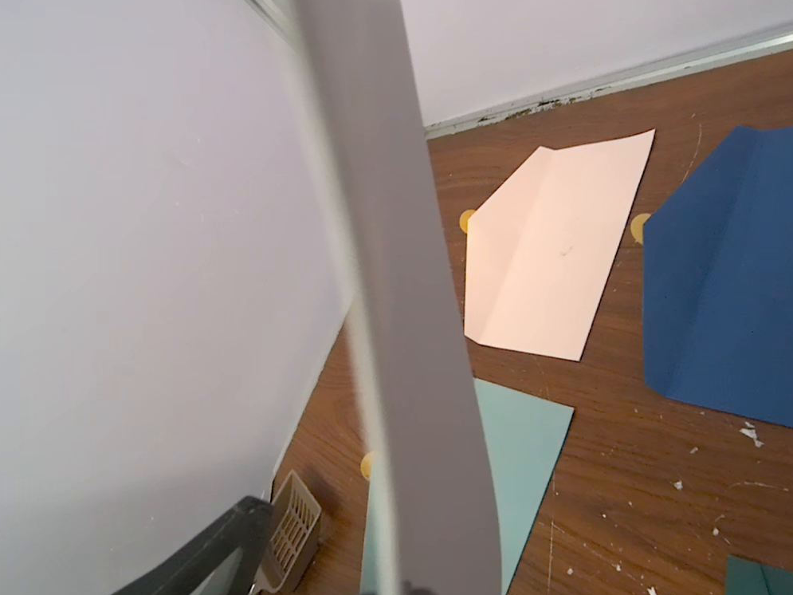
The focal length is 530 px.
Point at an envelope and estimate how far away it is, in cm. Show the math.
Location: (545, 229)
Opposite edges: (506, 348), (572, 147)
Size in the image = √((572 − 506)² + (348 − 147)²) = 212 px
True size ≈ 22.4 cm
Distance = focal length × true size / size in the image = 530 × 22.4 / 212 = 56.0 cm
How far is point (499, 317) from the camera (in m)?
0.539
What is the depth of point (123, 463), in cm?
63.2
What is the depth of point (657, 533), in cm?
36.4
